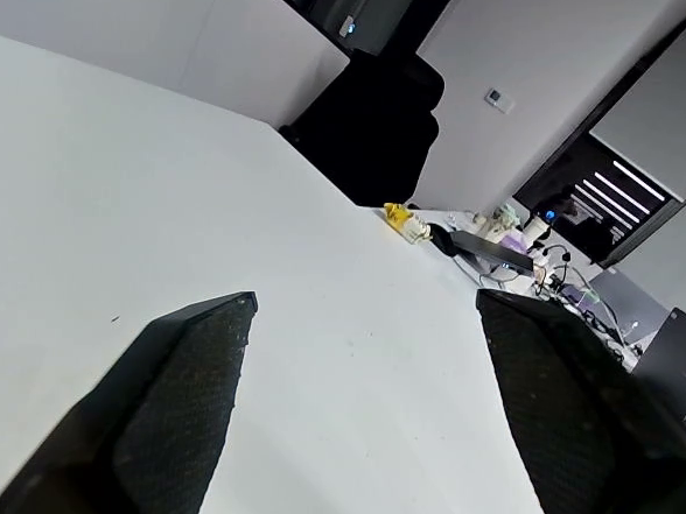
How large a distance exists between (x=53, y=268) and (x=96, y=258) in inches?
0.91

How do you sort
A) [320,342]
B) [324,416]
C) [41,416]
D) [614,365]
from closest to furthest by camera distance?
[614,365], [41,416], [324,416], [320,342]

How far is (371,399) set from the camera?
0.251m

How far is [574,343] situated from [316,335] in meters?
0.224

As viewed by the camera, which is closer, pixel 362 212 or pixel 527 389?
pixel 527 389

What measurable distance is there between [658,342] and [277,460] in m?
1.152

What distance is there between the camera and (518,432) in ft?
0.242

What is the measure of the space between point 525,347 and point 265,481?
5.73 inches

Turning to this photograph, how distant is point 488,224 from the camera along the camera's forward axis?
1.097 m

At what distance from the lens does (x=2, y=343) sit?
0.147 meters

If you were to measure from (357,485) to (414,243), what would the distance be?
503mm

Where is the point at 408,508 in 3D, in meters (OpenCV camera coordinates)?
(0.038, 0.145, 0.195)

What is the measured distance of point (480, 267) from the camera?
2.864 feet

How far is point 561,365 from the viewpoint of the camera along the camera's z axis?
0.196 feet

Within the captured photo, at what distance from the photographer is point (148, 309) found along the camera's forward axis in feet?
0.668

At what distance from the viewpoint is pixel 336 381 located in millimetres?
244

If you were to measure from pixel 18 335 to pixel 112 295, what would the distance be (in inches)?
1.86

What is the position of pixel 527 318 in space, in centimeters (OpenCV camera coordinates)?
(3.9, 1.3, 7.2)

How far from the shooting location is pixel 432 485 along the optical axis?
0.218 metres

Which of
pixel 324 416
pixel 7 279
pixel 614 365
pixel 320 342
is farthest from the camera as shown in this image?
pixel 320 342

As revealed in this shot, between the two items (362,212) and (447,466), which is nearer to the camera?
(447,466)

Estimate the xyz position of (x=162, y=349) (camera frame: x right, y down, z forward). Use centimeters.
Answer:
(-3.2, 1.6, 6.3)
